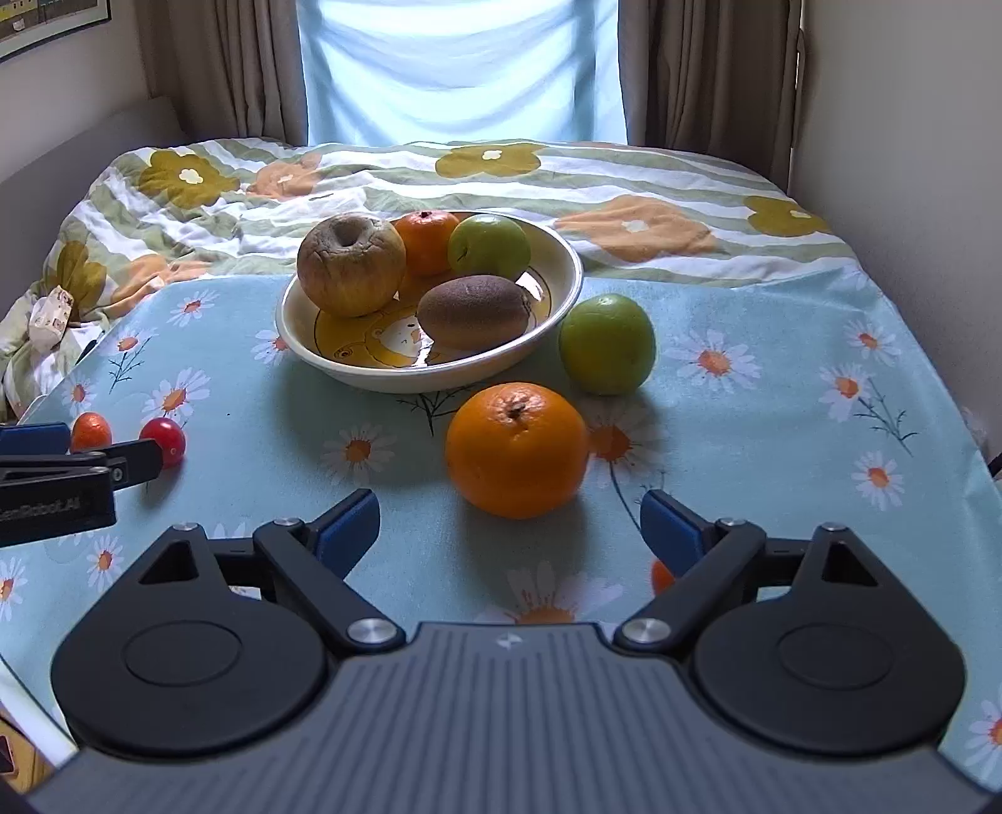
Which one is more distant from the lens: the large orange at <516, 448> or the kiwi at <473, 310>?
the kiwi

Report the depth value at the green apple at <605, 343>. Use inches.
9.1 inches

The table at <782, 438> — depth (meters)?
0.226 meters

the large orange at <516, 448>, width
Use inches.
2.4 inches

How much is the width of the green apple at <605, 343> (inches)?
2.0 inches

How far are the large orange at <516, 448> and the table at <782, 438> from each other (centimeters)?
15.7 centimeters

